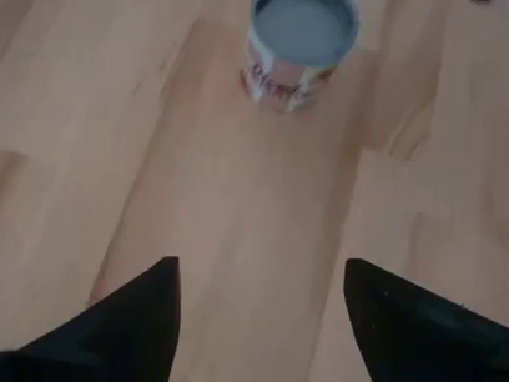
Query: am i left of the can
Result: Yes
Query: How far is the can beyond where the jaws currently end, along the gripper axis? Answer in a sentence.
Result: Moving straight along its axis, the tool tip reaches the level of the can after 17.2 cm.
